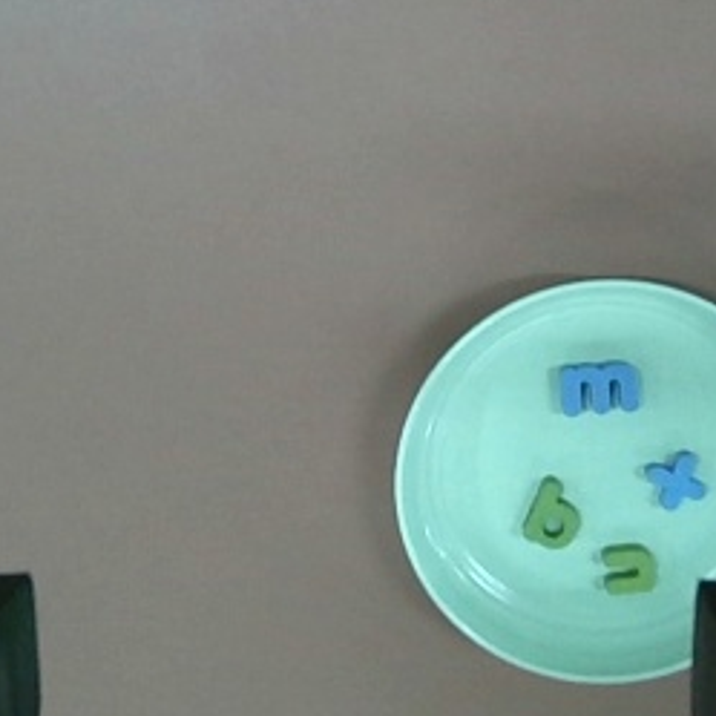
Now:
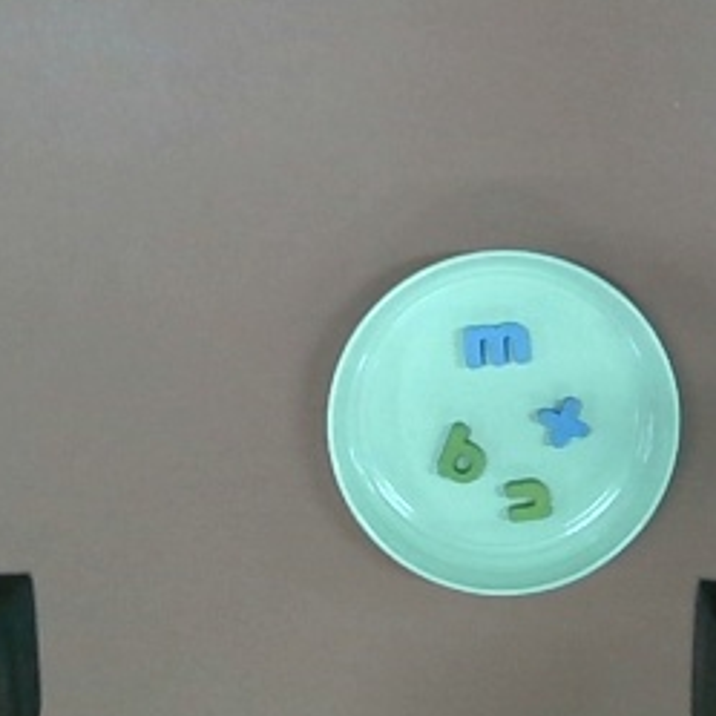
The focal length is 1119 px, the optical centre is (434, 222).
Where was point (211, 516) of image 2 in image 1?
[252, 575]
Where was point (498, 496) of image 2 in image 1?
[594, 563]
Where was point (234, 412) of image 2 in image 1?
[282, 456]
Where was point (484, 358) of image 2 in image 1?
[584, 402]
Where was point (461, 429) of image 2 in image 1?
[553, 485]
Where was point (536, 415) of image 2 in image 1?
[643, 471]
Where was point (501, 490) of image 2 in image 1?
[598, 556]
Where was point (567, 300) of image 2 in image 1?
[688, 336]
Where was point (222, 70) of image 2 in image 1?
[275, 46]
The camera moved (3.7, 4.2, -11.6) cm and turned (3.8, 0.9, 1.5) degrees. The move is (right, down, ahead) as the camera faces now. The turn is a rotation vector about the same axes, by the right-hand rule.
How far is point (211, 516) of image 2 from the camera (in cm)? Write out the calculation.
Match in image 1: (252, 575)
Lens distortion: small
With the camera's turn undone = (252, 575) rotated by (-3.8, -0.9, -1.5) degrees = (240, 665)
Parallax in y = 665 - 516 = 149 px
Pixels from centre = 665 - 222 = 443 px
Depth = (focal length × move down - pixels from centre × move ahead) / parallax = (1119 × 4.2 - 443 × (-11.6)) / 149 = (4699.8 - (-5138.8)) / 149 = 9838.6 / 149 = 66.0 cm
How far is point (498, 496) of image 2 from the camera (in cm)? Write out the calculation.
Match in image 1: (594, 563)
Lens distortion: small
With the camera's turn undone = (594, 563) rotated by (-3.8, -0.9, -1.5) degrees = (590, 641)
Parallax in y = 641 - 496 = 145 px
Pixels from centre = 641 - 222 = 419 px
Depth = (focal length × move down - pixels from centre × move ahead) / parallax = (1119 × 4.2 - 419 × (-11.6)) / 145 = (4699.8 - (-4860.4)) / 145 = 9560.2 / 145 = 65.9 cm
